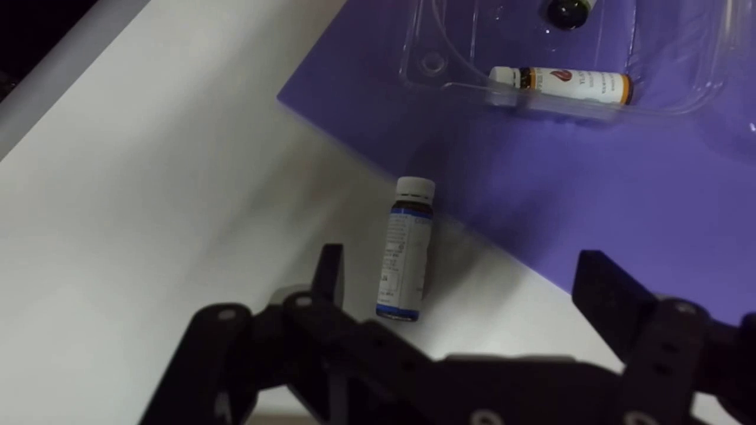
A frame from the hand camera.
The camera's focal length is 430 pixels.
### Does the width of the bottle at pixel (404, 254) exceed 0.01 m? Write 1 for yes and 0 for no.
1

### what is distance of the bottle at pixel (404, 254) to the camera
The camera is 23.3 cm from the bottle at pixel (404, 254).

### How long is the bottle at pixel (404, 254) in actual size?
I make the bottle at pixel (404, 254) about 7.8 cm.

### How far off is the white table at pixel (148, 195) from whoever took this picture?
Its depth is about 25.3 cm.

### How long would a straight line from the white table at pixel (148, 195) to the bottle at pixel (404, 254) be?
It's about 15.3 cm.

